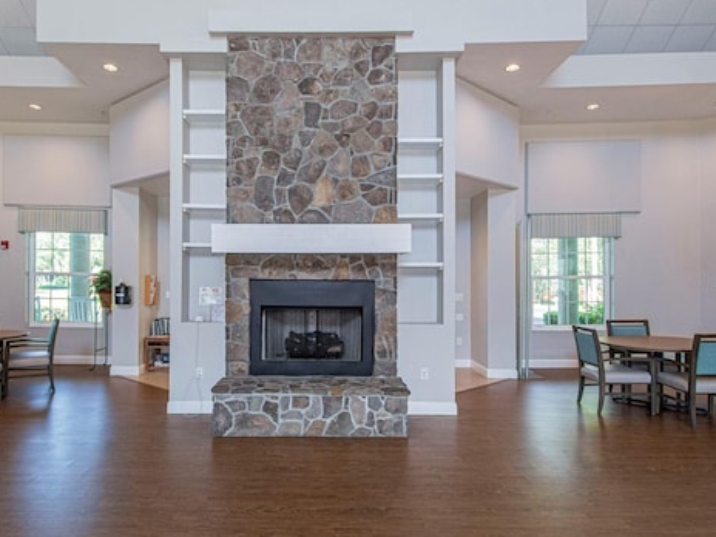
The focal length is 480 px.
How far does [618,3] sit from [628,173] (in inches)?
105

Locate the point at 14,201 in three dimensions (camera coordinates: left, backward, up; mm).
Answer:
(5655, -7437, 1105)

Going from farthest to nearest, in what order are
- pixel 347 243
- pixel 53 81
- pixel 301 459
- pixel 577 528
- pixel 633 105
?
1. pixel 633 105
2. pixel 53 81
3. pixel 347 243
4. pixel 301 459
5. pixel 577 528

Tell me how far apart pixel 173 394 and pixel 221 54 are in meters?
3.69

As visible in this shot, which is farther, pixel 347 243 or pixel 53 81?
pixel 53 81

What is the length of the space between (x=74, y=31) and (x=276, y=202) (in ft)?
9.10

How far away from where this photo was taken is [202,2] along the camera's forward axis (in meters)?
4.94

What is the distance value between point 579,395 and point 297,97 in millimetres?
4682

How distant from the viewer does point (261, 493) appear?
3242 mm

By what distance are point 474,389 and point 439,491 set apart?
327 centimetres

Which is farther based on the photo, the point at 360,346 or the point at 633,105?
the point at 633,105

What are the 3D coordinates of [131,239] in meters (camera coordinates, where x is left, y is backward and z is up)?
(3.39, -6.93, 0.43)

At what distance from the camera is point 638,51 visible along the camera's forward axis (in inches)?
289

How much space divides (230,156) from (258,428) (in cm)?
276

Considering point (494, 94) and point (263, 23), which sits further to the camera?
point (494, 94)

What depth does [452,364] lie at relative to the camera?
17.4 feet

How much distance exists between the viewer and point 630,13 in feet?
22.2

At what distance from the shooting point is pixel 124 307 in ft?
22.7

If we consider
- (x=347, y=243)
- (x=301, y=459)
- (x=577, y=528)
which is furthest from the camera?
(x=347, y=243)

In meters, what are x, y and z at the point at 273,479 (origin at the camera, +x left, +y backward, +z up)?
(0.62, -3.47, -1.52)

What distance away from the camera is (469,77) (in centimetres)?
616

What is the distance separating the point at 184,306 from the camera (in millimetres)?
5224

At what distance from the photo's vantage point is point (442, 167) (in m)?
5.37
